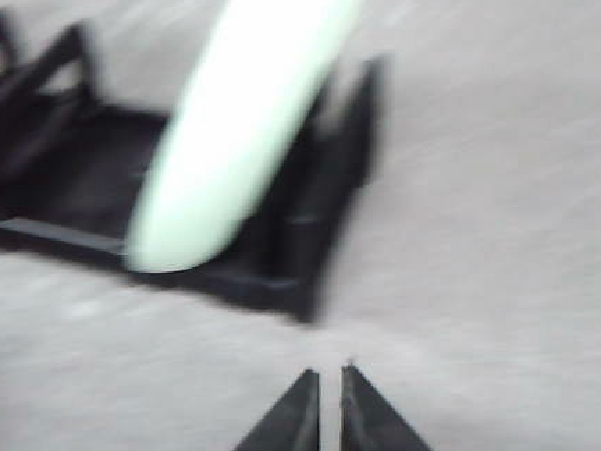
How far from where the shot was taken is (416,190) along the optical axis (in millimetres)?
364

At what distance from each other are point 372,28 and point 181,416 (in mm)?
325

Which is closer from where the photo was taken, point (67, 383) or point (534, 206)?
point (67, 383)

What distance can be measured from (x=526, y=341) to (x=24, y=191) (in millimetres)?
277

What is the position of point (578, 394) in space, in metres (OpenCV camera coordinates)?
(0.123, 0.075, 0.274)

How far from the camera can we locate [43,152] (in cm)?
36.8

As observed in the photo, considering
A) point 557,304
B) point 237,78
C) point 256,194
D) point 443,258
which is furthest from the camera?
point 443,258

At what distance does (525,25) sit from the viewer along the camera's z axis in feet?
1.541

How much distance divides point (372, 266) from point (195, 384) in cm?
10.7

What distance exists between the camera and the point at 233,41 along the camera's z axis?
18.4cm

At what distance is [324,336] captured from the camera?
302mm

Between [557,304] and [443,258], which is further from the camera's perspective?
[443,258]

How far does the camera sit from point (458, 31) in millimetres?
470

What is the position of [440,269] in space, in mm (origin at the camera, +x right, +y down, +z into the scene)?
(73, 23, 324)

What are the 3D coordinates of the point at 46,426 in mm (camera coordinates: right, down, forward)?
(-111, 88, 280)

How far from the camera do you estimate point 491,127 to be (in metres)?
0.396

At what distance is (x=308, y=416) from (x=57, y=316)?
24.9 cm

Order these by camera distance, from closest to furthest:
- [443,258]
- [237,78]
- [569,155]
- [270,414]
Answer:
[270,414], [237,78], [443,258], [569,155]

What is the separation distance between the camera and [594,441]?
259 mm

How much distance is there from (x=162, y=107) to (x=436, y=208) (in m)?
0.197

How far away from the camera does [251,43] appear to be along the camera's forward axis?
7.34 inches

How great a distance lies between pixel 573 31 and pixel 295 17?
34.9cm

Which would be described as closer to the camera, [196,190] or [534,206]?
[196,190]
